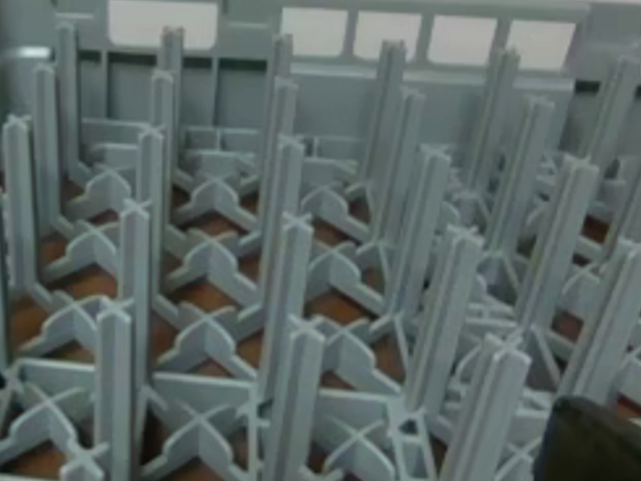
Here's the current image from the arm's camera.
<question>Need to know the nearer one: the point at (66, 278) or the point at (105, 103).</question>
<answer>The point at (66, 278)</answer>
